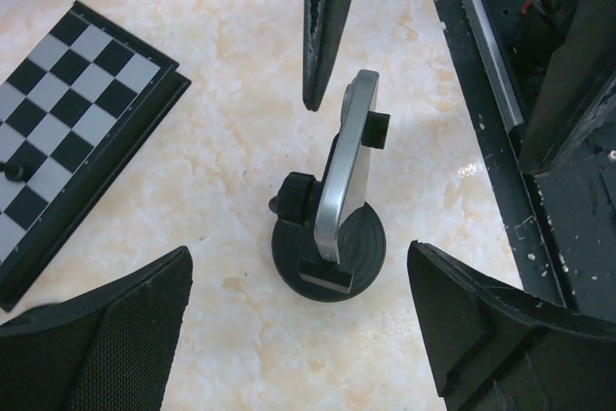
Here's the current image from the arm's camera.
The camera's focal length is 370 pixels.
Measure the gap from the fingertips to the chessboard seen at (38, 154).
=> Close to 36.8 centimetres.
